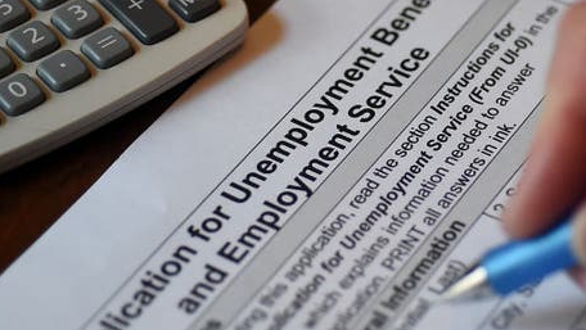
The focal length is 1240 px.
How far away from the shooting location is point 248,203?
0.44m

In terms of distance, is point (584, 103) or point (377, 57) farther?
point (377, 57)

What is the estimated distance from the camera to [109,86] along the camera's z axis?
0.46 m

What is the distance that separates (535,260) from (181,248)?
0.12m

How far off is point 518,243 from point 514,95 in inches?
3.5

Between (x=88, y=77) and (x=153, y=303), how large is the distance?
0.30 ft

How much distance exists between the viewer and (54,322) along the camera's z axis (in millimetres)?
415

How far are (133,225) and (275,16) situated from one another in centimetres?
11

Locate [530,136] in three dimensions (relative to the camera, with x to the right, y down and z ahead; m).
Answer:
(0.09, -0.01, 0.45)

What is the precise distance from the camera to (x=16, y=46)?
0.46 meters

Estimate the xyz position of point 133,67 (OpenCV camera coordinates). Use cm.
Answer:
(-6, -4, 46)

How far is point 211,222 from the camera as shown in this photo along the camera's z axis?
1.43ft

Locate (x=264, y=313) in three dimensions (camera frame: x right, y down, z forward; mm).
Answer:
(-9, 49, 411)

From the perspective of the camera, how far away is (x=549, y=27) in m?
0.48

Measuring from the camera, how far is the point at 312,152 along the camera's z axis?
1.48 feet

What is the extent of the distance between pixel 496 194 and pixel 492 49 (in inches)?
2.8

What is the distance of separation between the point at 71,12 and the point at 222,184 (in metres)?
0.09

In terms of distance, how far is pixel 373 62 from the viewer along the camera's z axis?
477 mm

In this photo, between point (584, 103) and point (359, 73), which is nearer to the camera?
point (584, 103)

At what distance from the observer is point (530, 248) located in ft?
1.25

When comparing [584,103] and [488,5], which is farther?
[488,5]
